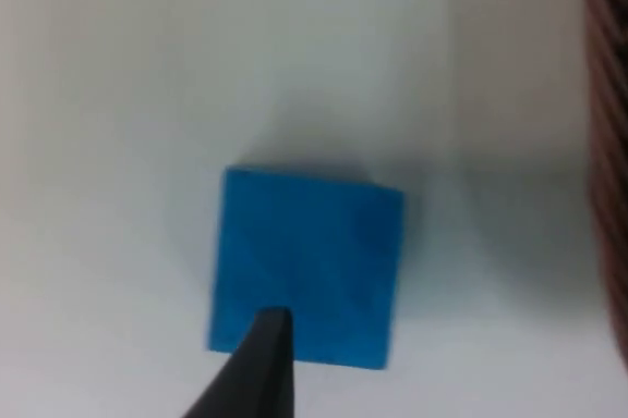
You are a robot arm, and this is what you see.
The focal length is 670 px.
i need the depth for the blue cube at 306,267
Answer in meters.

Roughly 0.18 meters from the viewpoint.

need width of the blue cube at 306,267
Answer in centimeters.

Probably around 5 centimeters.

